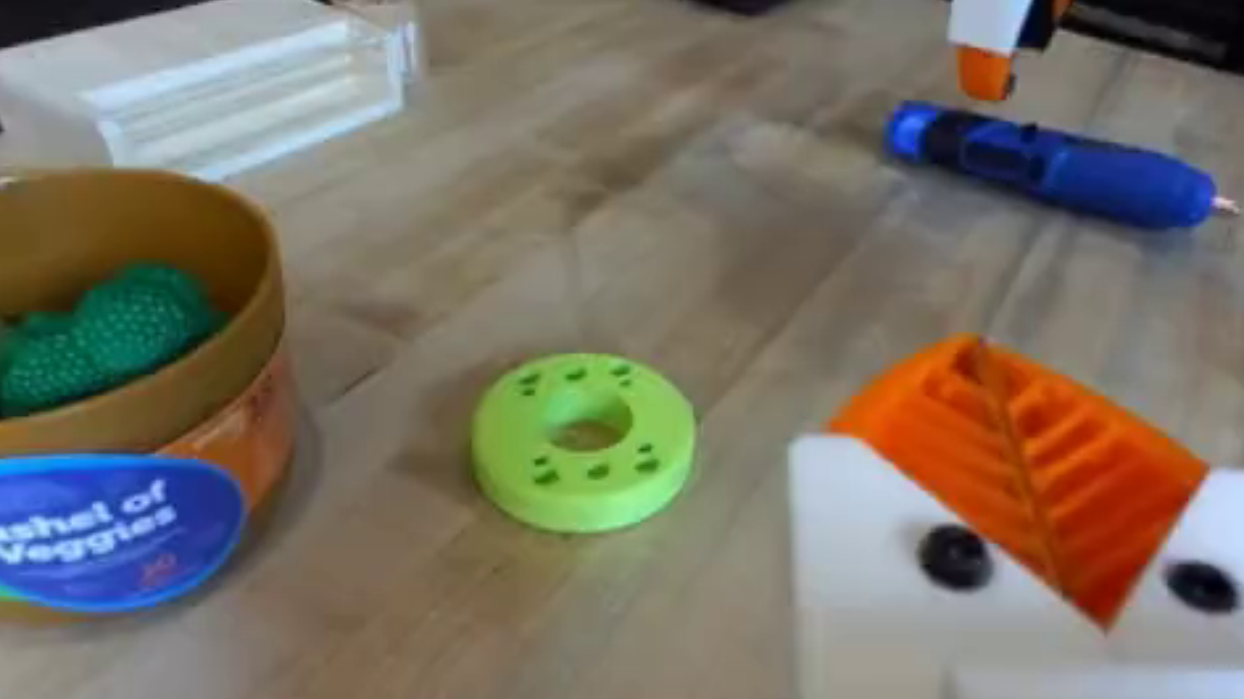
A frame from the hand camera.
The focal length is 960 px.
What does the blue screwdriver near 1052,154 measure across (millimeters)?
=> 46 mm.
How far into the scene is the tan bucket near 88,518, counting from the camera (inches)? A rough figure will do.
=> 11 in.
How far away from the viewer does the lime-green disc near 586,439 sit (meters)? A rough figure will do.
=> 0.39 m.
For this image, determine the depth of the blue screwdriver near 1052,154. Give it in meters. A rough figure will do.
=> 0.60 m.
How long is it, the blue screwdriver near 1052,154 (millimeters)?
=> 212 mm.
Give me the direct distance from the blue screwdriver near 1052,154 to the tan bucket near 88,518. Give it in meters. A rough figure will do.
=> 0.53 m.
